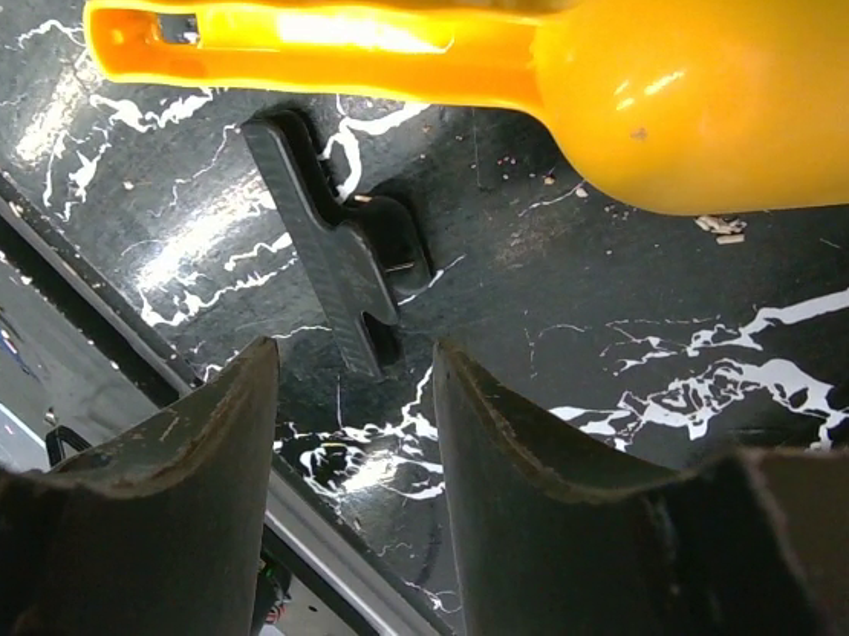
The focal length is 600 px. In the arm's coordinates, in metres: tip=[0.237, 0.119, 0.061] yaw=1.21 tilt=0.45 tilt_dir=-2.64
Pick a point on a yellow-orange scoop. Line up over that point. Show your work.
Yellow-orange scoop: at (681, 61)
Spot straight below the gripper: (414, 252)
Error right in the picture: about 0.056 m
Error up in the picture: about 0.072 m
Picture right, in the arm's axes = (cos(yaw), sin(yaw)) = (cos(1.21), sin(1.21)) = (0.353, 0.936)
Picture up, in the arm's axes = (-sin(yaw), cos(yaw)) = (-0.936, 0.353)
Move = error right * picture right + error up * picture up = 0.056 * (0.353, 0.936) + 0.072 * (-0.936, 0.353) = (-0.048, 0.078) m
Goal = tip + move = (0.237, 0.119) + (-0.048, 0.078) = (0.189, 0.197) m
Length of the move = sqrt((-0.048)^2 + 0.078^2) = 0.092 m
Lined up to begin with (within 0.02 m)? 0.092 >= 0.02, so no
